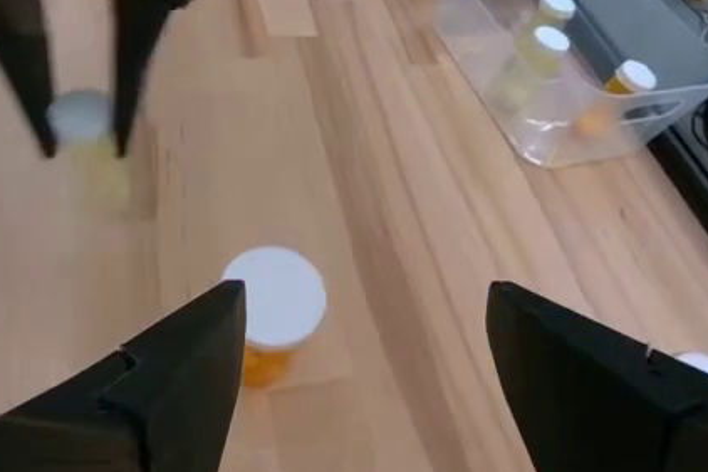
Which way must you shift to be aligned with the white cap near 279,274: left or right?

left

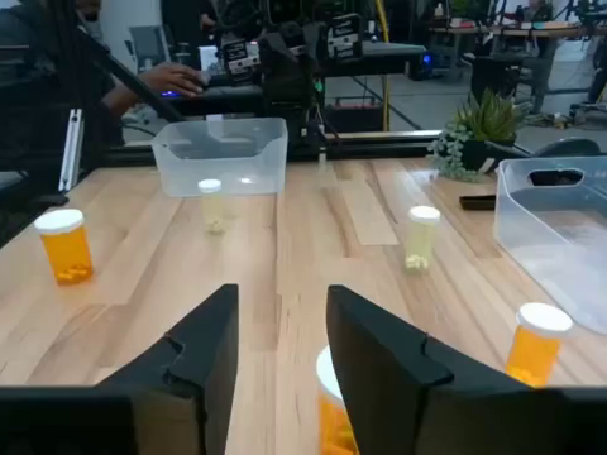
Which way must you shift to be aligned with the white-capped amber medicine bottle near 58,225: left or right?

left

